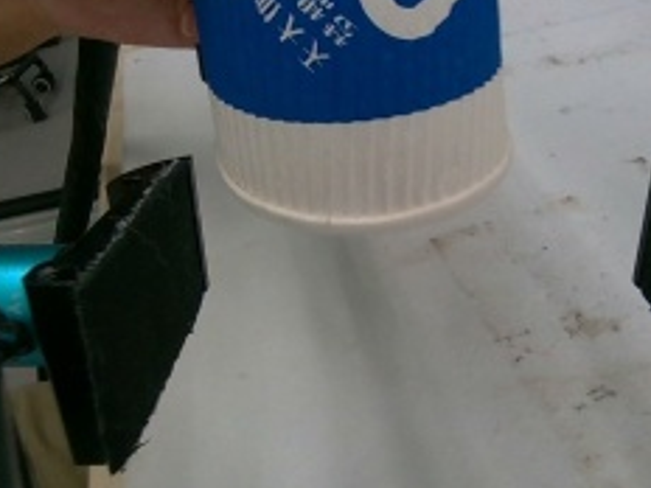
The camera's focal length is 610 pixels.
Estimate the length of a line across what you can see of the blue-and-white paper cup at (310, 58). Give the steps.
Physical size ≈ 6.0 cm
Opposite edges: (204, 66), (497, 46)
Size in the image = √((497 - 204)² + (66 - 46)²) = 294 px
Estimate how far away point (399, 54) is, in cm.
10.8
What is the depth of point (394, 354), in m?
0.23
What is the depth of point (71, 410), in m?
0.08
